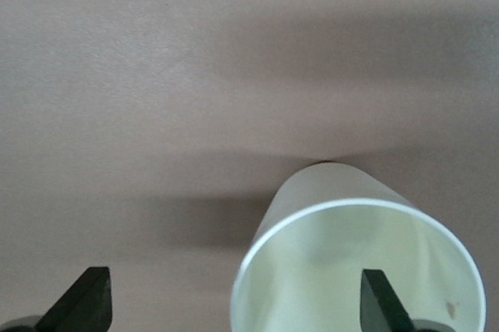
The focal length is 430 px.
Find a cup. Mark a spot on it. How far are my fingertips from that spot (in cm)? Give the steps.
Where the fingertips would meet: pixel (235, 292), depth: about 16.4 cm
Cup: pixel (332, 225), depth: about 20.6 cm
Ahead = object depth - fingertip depth = 20.6 - 16.4 = 4.2 cm
Right of the fingertips: about 4.5 cm
Down from the fingertips: about -1.7 cm
Straight-line distance = sqrt(ahead^2 + right^2 + down^2) = sqrt(4.2^2 + 4.5^2 + (-1.7)^2) = 6.4 cm
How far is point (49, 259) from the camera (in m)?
0.222
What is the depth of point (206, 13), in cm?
19.7
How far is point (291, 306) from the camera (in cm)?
17.4
